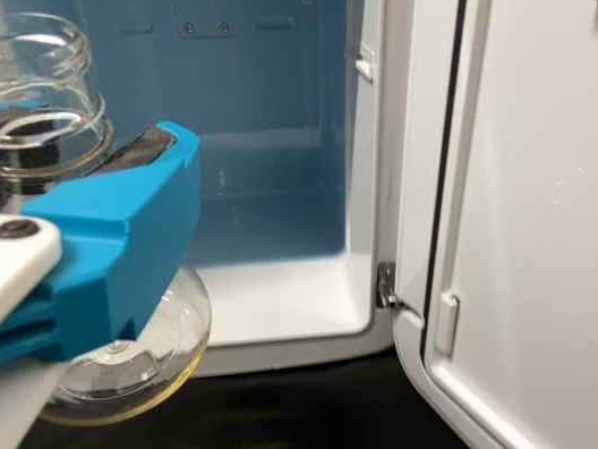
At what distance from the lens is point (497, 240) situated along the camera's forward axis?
0.220 m

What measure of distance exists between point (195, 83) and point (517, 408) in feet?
1.159

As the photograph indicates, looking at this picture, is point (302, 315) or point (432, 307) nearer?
point (432, 307)

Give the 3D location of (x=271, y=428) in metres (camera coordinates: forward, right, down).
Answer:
(0.296, -0.016, 0.121)

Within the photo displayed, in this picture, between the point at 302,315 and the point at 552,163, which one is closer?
the point at 552,163

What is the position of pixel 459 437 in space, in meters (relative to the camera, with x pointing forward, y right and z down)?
(0.278, 0.090, 0.120)

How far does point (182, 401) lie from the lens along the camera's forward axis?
31.7cm

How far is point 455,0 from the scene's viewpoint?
20.3cm

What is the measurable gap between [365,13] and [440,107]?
0.077 m

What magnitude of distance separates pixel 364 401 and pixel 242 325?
92 millimetres

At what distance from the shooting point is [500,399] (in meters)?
0.245

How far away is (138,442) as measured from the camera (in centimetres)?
29.4

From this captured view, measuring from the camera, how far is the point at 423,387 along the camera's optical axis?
29.6 cm

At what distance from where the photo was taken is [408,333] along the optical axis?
29.5 cm

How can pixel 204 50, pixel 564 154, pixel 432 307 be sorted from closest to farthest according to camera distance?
pixel 564 154 < pixel 432 307 < pixel 204 50

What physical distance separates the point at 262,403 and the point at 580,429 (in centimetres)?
17.9

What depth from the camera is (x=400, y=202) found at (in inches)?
10.88

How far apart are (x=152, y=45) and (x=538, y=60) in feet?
1.089

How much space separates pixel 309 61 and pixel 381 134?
0.201 meters

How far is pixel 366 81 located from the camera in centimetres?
27.2

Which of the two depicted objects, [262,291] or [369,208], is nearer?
[369,208]

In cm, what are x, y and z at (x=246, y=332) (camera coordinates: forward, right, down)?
(32.6, -3.5, 7.1)

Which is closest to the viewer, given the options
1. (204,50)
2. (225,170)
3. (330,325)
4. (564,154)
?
(564,154)
